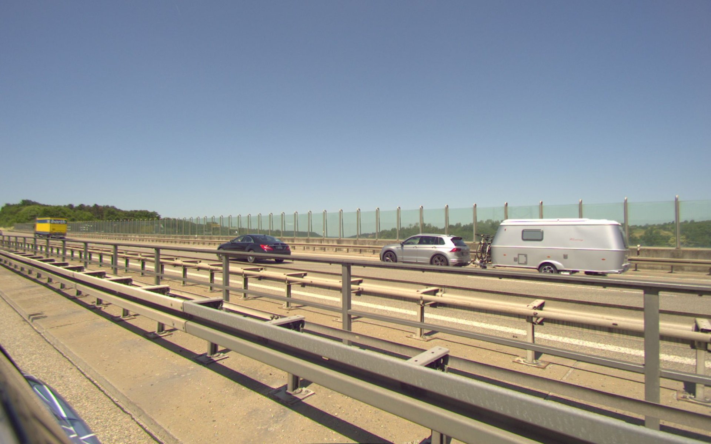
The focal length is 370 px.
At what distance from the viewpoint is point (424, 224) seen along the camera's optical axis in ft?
86.6

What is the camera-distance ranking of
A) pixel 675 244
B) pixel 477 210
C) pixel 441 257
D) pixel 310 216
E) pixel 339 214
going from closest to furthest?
pixel 675 244, pixel 441 257, pixel 477 210, pixel 339 214, pixel 310 216

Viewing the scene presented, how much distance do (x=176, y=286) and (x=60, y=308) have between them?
282 cm

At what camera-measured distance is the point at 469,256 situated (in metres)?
15.4

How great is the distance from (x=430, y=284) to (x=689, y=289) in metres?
8.16

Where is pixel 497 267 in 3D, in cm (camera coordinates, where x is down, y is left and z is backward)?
(180, -586, -1467)

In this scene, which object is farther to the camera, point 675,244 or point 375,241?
point 375,241

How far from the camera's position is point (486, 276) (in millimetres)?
14471

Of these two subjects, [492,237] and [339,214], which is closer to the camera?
[492,237]

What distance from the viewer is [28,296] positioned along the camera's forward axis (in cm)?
764

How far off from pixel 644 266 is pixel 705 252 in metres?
1.48

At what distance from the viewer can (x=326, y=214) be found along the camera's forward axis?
33.0 metres

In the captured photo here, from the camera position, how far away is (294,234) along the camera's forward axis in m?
35.8

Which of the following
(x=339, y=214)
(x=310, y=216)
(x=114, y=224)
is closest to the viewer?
(x=339, y=214)

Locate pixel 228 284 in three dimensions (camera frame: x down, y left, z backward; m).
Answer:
(1.72, 3.40, -10.30)

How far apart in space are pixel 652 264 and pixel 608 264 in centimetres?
112

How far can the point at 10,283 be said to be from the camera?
372 inches

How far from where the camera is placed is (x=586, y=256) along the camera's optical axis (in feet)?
41.5

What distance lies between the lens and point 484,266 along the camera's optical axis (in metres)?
15.0

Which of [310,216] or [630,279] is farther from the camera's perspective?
[310,216]

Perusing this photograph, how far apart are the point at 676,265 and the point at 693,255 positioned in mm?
495

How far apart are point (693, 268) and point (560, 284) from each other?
11.5ft

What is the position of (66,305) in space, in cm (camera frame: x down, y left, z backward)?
(149, 513, -667)
